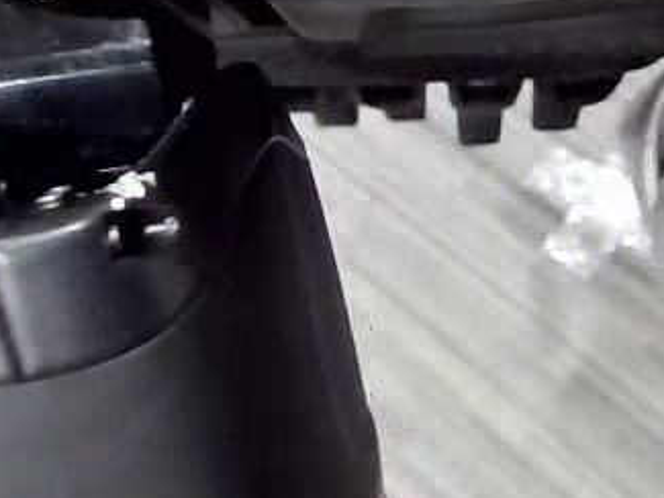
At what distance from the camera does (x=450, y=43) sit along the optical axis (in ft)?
0.228

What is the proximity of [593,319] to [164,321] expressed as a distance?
0.603 metres

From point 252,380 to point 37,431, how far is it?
0.019 metres

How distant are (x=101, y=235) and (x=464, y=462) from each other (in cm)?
69.5

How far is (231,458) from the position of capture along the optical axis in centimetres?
6.5

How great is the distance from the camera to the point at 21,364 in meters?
0.053

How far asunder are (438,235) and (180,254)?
60.6 cm

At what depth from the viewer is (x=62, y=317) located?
50 millimetres

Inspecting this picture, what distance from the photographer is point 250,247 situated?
6.5 cm

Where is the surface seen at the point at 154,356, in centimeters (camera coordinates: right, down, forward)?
(-1.5, 0.9, 5.6)

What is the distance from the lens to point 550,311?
61.1 centimetres

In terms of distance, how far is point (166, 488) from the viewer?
0.061 metres

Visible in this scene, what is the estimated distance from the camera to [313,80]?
0.258 ft

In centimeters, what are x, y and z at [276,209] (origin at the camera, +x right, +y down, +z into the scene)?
(-0.6, -0.4, 6.9)

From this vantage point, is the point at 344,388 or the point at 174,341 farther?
the point at 344,388

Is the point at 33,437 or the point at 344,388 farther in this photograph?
the point at 344,388

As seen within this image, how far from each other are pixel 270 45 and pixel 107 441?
43mm

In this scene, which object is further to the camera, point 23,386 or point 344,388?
point 344,388

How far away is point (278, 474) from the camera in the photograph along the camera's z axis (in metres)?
0.071

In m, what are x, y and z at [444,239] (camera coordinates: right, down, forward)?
(0.119, -0.009, 0.648)
